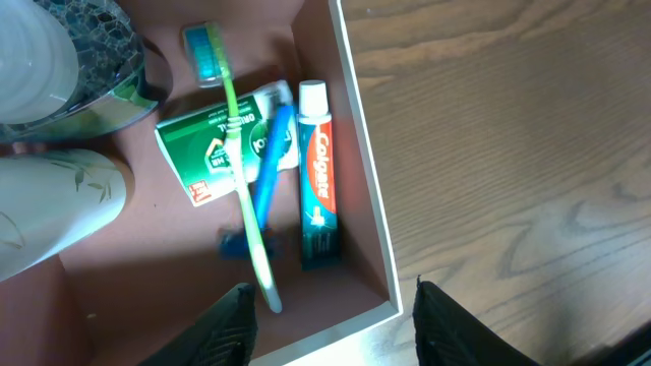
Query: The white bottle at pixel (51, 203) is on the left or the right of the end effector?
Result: Left
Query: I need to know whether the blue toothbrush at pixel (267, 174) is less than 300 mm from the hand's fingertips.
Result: Yes
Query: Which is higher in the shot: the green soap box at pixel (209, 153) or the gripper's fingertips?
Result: The green soap box at pixel (209, 153)
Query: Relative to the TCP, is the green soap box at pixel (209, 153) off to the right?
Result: No
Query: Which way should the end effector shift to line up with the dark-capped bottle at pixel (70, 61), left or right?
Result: Left
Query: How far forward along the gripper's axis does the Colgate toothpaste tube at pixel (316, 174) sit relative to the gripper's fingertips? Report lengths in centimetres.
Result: 13.0 cm
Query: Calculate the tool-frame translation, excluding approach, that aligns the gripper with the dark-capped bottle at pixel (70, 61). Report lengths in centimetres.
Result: 8.6 cm left, 6.1 cm up
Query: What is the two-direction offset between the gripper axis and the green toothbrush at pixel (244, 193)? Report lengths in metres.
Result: 0.052 m left, 0.024 m down
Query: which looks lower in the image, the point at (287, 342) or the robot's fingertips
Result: The point at (287, 342)
